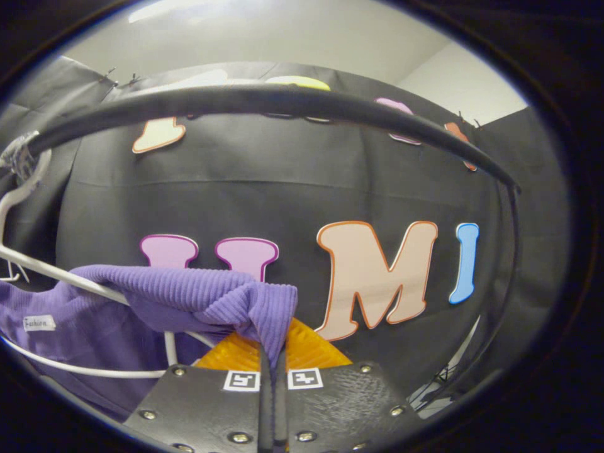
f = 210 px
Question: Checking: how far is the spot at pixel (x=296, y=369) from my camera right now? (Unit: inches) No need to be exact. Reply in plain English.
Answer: From the lens, the spot at pixel (x=296, y=369) is about 3 inches away.

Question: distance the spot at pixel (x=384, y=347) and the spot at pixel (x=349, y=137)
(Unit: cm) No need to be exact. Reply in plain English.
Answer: The distance separating the spot at pixel (x=384, y=347) and the spot at pixel (x=349, y=137) is roughly 65 centimeters.

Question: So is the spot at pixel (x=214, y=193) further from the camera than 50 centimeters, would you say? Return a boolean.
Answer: false

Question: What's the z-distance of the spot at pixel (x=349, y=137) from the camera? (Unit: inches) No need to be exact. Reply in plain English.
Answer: From the lens, the spot at pixel (x=349, y=137) is about 19 inches away.

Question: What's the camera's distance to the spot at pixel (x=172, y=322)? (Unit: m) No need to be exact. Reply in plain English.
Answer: The camera sees the spot at pixel (x=172, y=322) at a depth of 0.11 meters.

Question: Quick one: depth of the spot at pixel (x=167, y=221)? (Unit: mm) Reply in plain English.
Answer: In this image, the depth of the spot at pixel (x=167, y=221) is roughly 371 millimeters.

